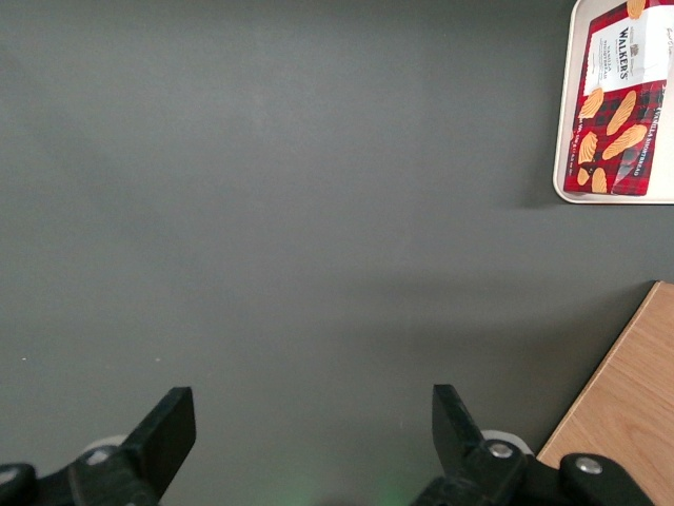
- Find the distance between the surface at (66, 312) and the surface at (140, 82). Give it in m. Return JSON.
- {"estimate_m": 0.359}
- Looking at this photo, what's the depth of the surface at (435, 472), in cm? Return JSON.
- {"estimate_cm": 65.6}
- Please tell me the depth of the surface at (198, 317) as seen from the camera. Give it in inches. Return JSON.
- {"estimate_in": 24.1}
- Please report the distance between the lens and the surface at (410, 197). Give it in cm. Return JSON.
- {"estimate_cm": 56.4}
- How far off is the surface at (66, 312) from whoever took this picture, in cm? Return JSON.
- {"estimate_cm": 61.8}
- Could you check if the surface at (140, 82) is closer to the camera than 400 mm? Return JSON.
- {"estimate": false}
